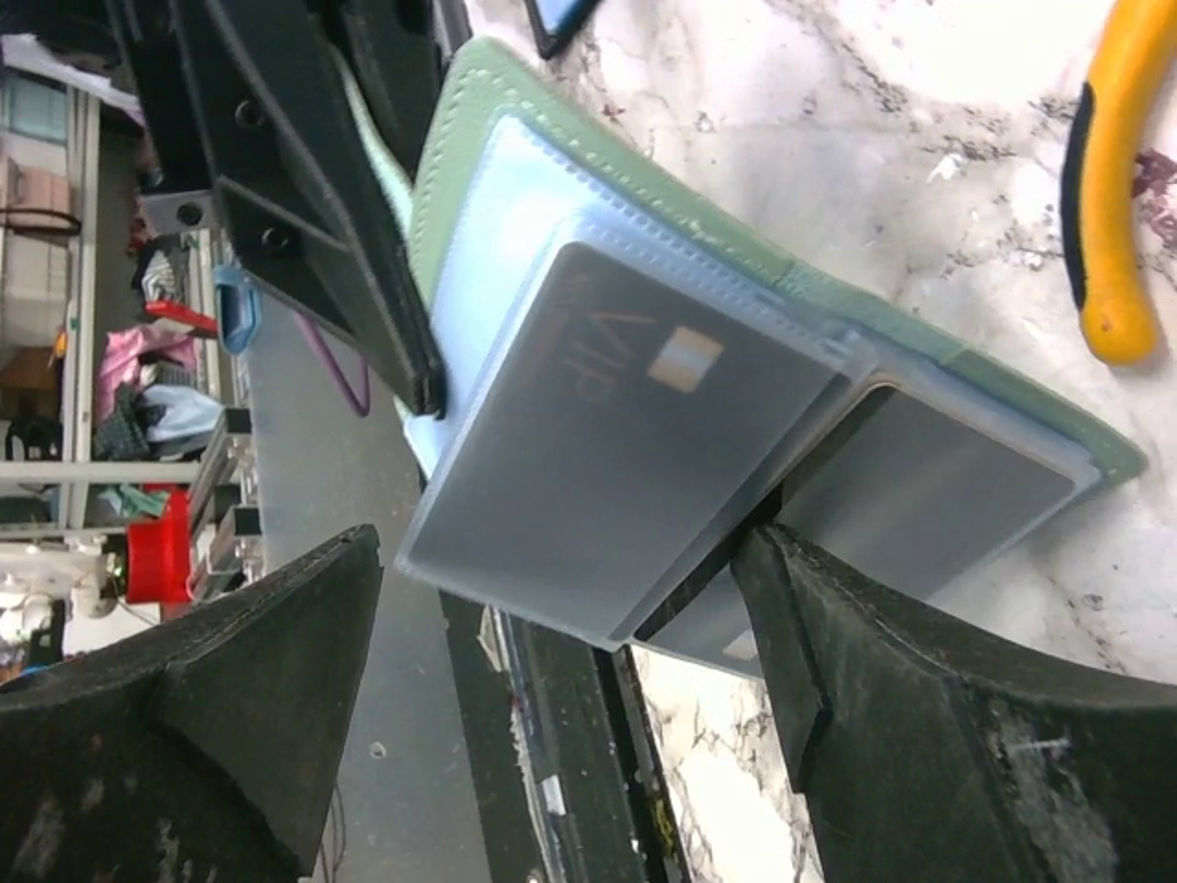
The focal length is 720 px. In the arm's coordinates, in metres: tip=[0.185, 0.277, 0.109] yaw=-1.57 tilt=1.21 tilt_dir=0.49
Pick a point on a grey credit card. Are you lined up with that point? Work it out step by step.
Grey credit card: at (626, 433)
Where the gripper would land, going straight down: (566, 541)
Offset right in the image: about 0.029 m
Offset up in the image: about 0.019 m
Image right, in the arm's axes = (cos(yaw), sin(yaw)) = (cos(-1.57), sin(-1.57)) = (0.001, -1.000)
Image up, in the arm's axes = (-sin(yaw), cos(yaw)) = (1.000, 0.001)
Move = offset right * image right + offset up * image up = 0.029 * (0.001, -1.000) + 0.019 * (1.000, 0.001) = (0.019, -0.029) m
New position = tip + move = (0.185, 0.277) + (0.019, -0.029) = (0.204, 0.248) m
Distance to move = sqrt(0.019^2 + (-0.029)^2) = 0.035 m
Lined up (within 0.02 m)? 0.035 >= 0.02, so no
